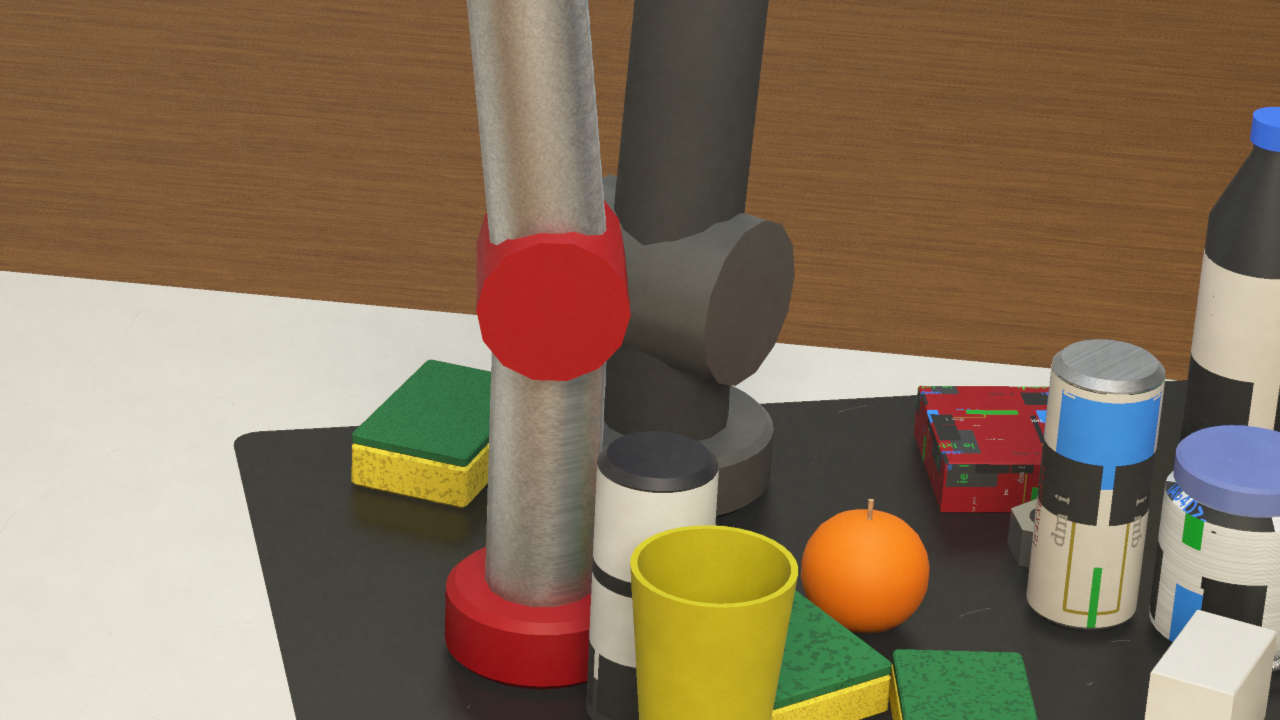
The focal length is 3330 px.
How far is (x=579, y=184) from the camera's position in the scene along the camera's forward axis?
1437 millimetres

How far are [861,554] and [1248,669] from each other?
0.189m

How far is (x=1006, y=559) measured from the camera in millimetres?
1655

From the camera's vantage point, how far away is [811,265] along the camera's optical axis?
4145 mm

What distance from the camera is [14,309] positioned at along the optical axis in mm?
1867

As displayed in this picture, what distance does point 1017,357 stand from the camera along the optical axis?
12.889ft

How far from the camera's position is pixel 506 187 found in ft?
4.713

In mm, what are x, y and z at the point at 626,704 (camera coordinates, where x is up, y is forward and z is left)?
(-153, 1473, 6)

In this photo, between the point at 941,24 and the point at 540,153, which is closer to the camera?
the point at 540,153

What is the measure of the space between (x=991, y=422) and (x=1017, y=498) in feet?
0.166

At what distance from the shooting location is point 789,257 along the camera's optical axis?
1672mm

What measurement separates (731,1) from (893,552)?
0.899 ft

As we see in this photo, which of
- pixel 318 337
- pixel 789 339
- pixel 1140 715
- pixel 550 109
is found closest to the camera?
pixel 550 109

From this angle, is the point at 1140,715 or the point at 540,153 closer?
the point at 540,153

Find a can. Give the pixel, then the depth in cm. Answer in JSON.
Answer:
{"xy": [1095, 484], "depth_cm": 155.4}

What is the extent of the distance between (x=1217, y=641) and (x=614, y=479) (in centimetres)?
28.9

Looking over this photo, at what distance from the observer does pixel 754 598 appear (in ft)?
4.714

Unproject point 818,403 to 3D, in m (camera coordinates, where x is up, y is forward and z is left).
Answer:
(-0.024, 1.805, -0.097)
